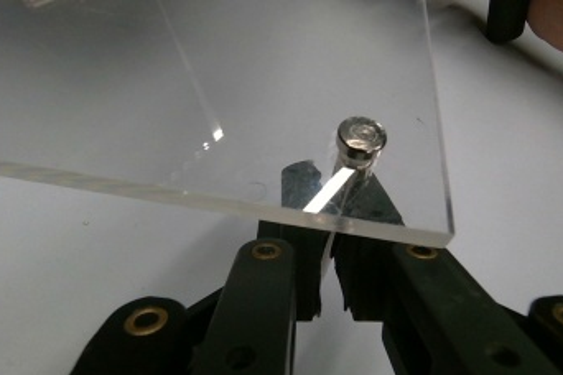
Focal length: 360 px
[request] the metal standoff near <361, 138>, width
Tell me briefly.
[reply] The width of the metal standoff near <361, 138> is 1.1 cm.
